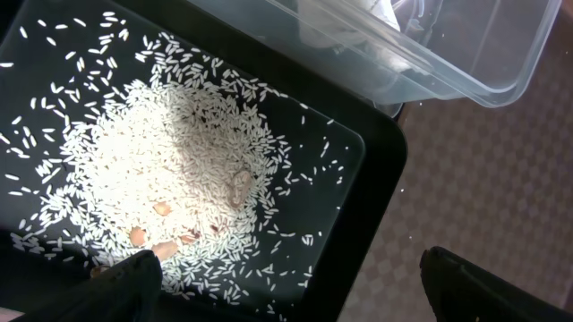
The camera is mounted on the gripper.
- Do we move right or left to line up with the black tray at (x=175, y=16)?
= left
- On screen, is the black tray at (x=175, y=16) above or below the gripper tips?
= Above
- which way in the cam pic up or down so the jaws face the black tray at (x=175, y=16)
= up
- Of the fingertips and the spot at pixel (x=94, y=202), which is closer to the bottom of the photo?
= The fingertips
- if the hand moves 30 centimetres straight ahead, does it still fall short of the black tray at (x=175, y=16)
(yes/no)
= No
